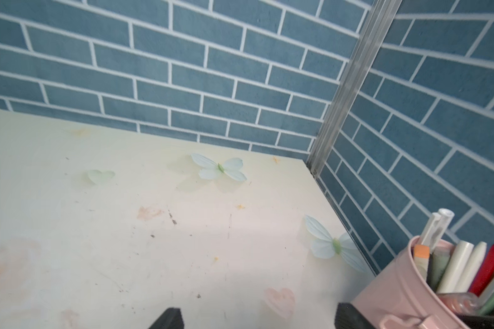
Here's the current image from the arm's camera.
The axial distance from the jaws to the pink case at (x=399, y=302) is 5.0 cm.
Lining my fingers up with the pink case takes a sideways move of 11.4 cm to the right.
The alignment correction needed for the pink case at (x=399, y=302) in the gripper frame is 11.4 cm to the right and 5.8 cm down.
